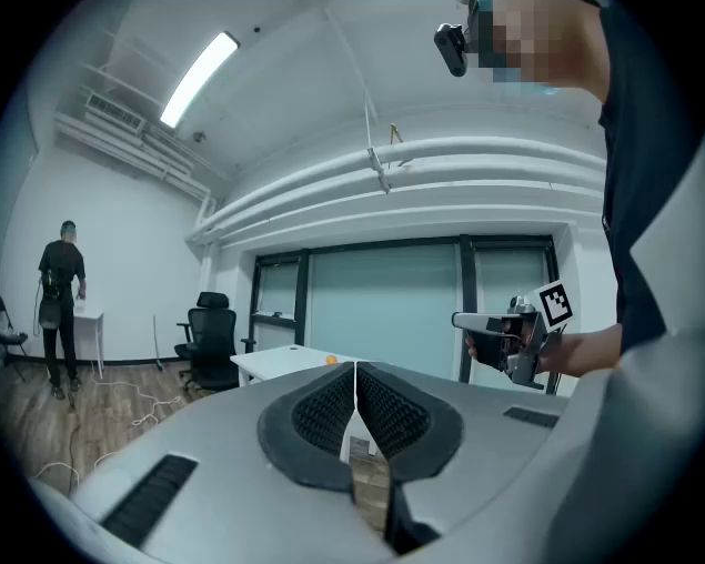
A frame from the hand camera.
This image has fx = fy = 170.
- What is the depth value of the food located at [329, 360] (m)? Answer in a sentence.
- The food located at [329, 360] appears at a camera distance of 1.02 m.
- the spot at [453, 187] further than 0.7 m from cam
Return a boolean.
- True
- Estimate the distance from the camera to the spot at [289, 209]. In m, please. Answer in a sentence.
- The camera sees the spot at [289, 209] at a depth of 1.48 m.
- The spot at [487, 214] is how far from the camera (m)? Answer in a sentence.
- The camera is separated from the spot at [487, 214] by 1.04 m.
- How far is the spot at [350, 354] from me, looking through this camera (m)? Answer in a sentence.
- From the viewpoint of this photo, the spot at [350, 354] is 1.70 m away.
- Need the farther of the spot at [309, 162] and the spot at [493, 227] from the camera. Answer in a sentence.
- Between the spot at [309, 162] and the spot at [493, 227], the more distant from the lens is the spot at [309, 162].
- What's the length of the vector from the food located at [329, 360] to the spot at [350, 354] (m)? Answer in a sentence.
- Between the food located at [329, 360] and the spot at [350, 354], the distance is 0.74 m.
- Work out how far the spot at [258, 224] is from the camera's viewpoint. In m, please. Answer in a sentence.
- The camera sees the spot at [258, 224] at a depth of 1.85 m.
